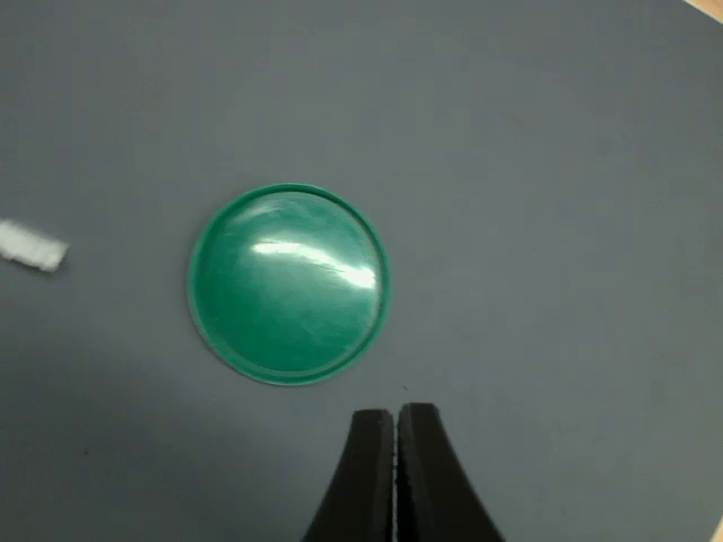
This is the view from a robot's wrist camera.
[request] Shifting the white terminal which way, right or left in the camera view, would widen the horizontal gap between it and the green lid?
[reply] Left.
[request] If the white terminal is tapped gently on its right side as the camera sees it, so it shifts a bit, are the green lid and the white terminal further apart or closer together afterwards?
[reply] Further apart.
